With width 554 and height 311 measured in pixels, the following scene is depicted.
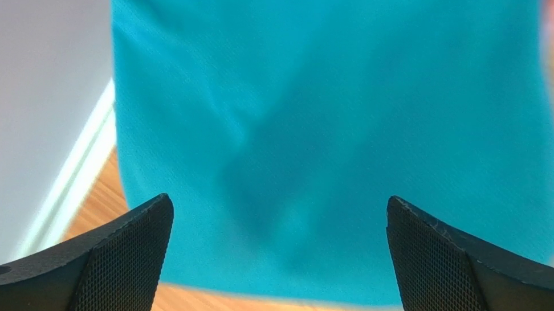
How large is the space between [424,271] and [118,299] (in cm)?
8.7

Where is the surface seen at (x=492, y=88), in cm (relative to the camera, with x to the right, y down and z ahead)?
(12.9, -4.0, 22.0)

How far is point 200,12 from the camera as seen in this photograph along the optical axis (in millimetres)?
248

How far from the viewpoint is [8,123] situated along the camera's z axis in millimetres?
258

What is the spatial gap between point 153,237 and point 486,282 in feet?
0.326

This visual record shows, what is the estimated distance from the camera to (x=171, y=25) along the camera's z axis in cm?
25.0

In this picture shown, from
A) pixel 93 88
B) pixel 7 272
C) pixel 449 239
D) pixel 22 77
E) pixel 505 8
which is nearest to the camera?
pixel 7 272

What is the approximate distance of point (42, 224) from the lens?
0.318 metres

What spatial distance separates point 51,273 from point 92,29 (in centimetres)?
25.2

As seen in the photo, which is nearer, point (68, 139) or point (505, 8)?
point (505, 8)

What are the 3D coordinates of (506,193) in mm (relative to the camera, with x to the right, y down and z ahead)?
(141, 23, 224)

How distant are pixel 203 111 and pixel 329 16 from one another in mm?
101

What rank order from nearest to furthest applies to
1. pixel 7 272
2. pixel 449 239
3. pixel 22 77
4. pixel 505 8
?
pixel 7 272 < pixel 449 239 < pixel 505 8 < pixel 22 77

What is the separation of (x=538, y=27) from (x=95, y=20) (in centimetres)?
29.7

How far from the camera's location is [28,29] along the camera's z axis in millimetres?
233

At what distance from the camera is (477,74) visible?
22.0cm

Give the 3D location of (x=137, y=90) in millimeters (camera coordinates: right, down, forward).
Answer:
(-95, -45, 253)

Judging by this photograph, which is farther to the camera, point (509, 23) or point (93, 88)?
point (93, 88)

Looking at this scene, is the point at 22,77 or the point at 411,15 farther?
the point at 22,77

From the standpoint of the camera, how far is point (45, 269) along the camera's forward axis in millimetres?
76

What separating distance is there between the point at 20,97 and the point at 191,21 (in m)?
0.129

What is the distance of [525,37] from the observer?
21.7 centimetres

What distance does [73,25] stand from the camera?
260mm
